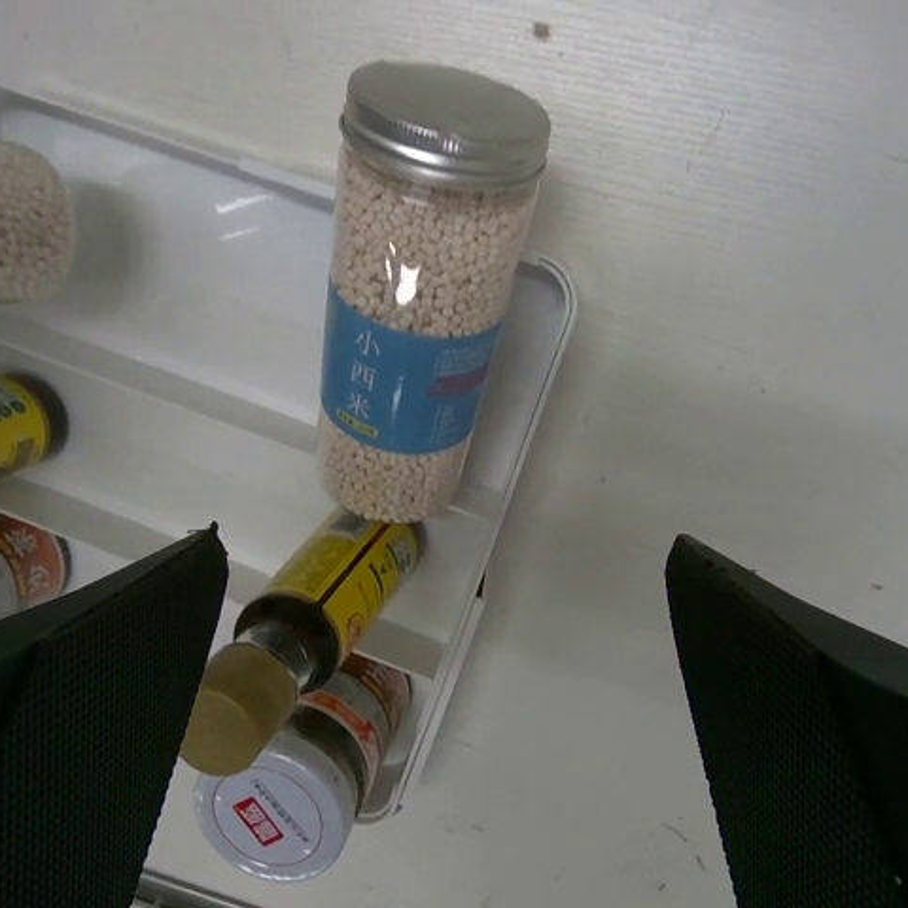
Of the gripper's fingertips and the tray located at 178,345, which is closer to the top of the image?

the tray located at 178,345

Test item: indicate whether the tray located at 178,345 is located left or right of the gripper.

left

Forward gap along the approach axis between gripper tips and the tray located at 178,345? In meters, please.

0.172 meters

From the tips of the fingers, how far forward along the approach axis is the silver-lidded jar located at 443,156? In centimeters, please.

9.9 centimeters

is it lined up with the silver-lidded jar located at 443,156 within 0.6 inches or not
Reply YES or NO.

NO

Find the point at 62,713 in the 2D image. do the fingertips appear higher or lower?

higher

